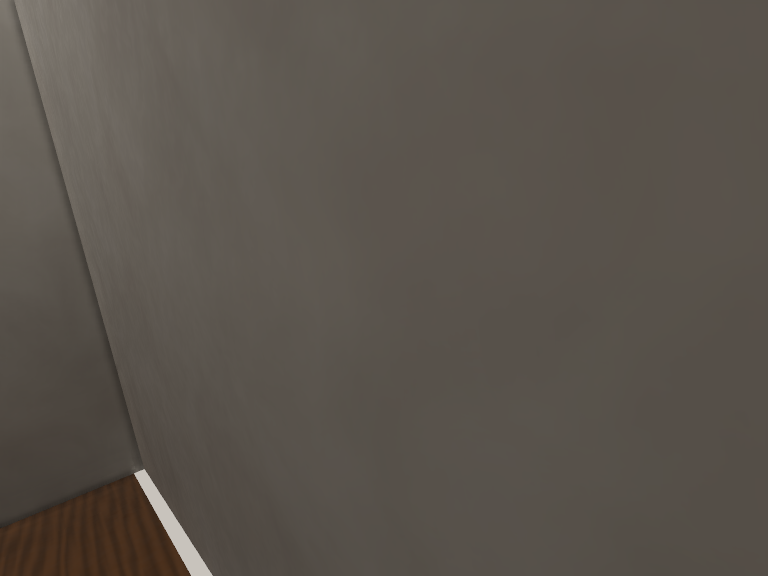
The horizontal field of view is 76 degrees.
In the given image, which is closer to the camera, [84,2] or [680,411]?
[680,411]

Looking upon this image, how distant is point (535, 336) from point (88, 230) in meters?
2.201

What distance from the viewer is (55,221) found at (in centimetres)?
233.6

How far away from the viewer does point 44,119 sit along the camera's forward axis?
2.322 m

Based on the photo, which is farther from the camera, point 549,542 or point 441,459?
point 441,459

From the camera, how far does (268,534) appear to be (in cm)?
89.0

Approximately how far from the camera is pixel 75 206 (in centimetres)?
222.6

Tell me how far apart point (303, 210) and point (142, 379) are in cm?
155.9

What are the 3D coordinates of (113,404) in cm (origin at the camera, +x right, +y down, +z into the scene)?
(-135.4, 58.3, 245.3)

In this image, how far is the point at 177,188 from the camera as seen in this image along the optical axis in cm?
83.8

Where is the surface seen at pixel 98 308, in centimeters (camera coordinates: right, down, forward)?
(-141.4, 10.2, 242.8)

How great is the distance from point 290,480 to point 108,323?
6.299 feet

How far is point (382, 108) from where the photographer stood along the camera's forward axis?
0.360 m

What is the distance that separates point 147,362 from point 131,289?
0.824 ft

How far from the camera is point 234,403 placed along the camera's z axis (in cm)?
86.7

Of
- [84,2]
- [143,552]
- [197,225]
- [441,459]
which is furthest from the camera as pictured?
[143,552]

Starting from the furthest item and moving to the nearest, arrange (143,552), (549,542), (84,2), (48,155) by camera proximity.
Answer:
(48,155) → (143,552) → (84,2) → (549,542)

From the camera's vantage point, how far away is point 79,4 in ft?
3.704

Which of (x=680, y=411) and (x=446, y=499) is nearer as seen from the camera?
(x=680, y=411)

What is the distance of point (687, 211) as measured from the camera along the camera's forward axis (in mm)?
214

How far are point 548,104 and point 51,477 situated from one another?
2.802m

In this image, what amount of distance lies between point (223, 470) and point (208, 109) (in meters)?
0.767

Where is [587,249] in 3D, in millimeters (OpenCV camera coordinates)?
(106, -20, 256)
